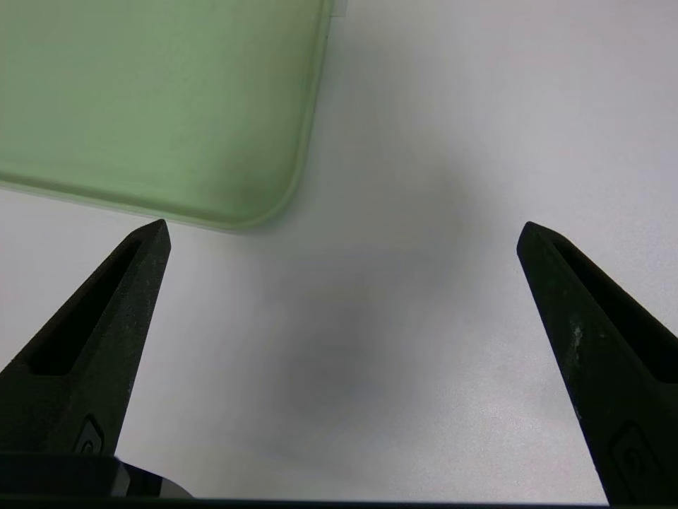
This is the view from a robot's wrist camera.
distance camera to the tray seen at (242, 205):
0.23m
point (203, 148) observed depth:
0.23m
depth of point (332, 155):
0.22m
point (350, 250) depth (from camera):
0.22m
point (131, 343) distance from viewpoint:
0.09m
point (28, 199) distance from lens:
0.26m
range point (369, 486) to point (28, 199):
0.25m
lens-to-point (369, 486) distance:
0.22m
